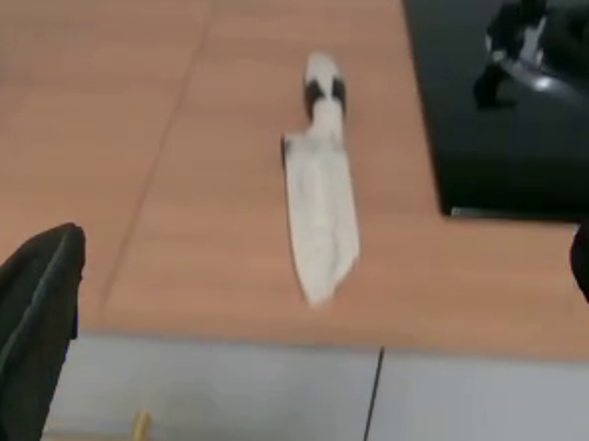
Prompt: How distant is the spot at 162,293 from the spot at 325,40 (cm)?
Response: 33.0 cm.

Prompt: How distant is the spot at 50,26 from the spot at 154,4 (cm)?
Response: 10.2 cm.

Prompt: How distant is the spot at 570,153 from the spot at 311,88 (cm)?
Response: 18.6 cm.

Prompt: How do the spot at 327,296 and the spot at 570,153 compare, which is closer to the camera?
Response: The spot at 327,296.

Prompt: If I'm looking through this camera, how far away is the spot at 50,26 (cm)?
Response: 58.0 cm.

Prompt: Along the viewing direction, how far away is the spot at 162,293 (cm)?
Response: 33.5 cm.

Prompt: Which is farther away in this picture, the spot at 311,88 or the spot at 154,4?
Response: The spot at 154,4.

Prompt: The spot at 325,40 is how far from the camera (cm)?
Response: 58.4 cm.

